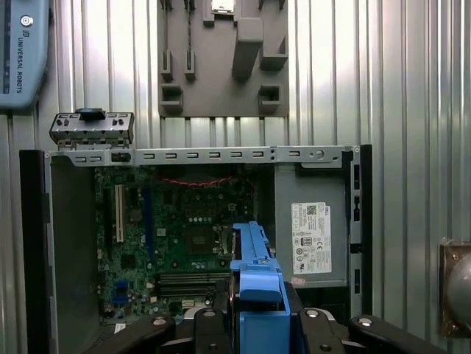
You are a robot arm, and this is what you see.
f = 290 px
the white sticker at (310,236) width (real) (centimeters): 4.2
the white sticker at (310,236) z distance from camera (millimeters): 316
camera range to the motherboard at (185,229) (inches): 17.7
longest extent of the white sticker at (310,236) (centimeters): 7.7
